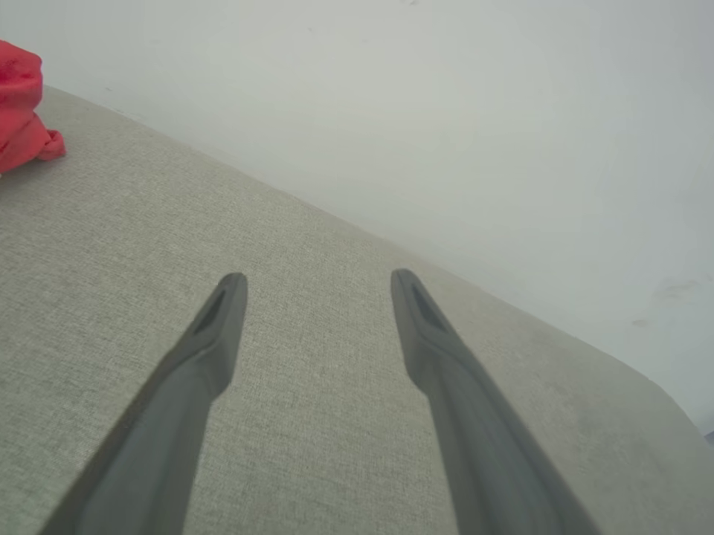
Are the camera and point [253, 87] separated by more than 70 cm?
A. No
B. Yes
A. No
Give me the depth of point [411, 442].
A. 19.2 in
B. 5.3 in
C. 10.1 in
C. 10.1 in
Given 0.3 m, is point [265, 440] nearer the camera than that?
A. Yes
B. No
A. Yes
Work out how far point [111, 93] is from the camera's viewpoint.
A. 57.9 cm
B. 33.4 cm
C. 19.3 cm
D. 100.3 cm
A. 57.9 cm
